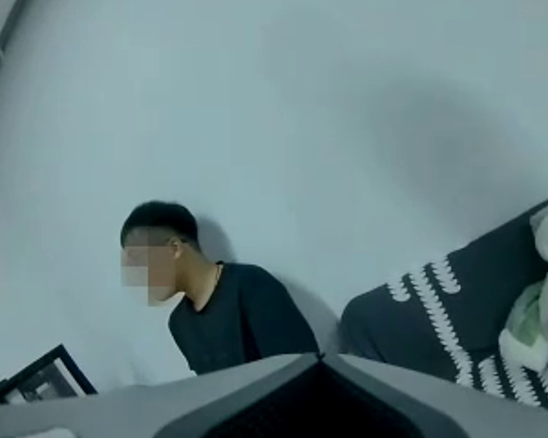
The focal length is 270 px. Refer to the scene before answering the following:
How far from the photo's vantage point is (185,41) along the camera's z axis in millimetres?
769

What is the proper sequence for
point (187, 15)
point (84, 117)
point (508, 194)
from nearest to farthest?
point (508, 194), point (187, 15), point (84, 117)

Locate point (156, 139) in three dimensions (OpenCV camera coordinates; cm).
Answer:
(-39.1, -25.8, 88.7)

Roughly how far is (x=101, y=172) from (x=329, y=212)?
898 mm

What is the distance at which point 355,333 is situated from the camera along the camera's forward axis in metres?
0.702

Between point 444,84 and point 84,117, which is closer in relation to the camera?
point 444,84

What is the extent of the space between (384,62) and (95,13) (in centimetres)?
111.5

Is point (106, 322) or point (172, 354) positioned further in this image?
point (106, 322)

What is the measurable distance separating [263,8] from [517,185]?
0.806 meters

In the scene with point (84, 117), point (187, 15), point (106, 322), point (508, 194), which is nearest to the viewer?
point (508, 194)

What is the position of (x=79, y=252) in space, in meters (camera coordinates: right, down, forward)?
(-0.928, 0.156, 1.223)

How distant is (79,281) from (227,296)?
1.057 m

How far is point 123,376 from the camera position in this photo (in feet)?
4.524

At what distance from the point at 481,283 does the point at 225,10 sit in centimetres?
100.2

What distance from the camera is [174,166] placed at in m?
0.880

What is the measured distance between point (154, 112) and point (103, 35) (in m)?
0.436

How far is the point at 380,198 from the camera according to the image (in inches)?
25.92

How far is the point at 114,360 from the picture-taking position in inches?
53.56

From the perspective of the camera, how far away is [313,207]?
0.733 meters

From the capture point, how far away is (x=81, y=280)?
1274 mm

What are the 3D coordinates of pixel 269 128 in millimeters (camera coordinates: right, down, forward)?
(-16, -242, 730)

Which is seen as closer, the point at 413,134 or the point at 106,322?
the point at 413,134

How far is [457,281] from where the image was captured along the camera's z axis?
56.9 centimetres
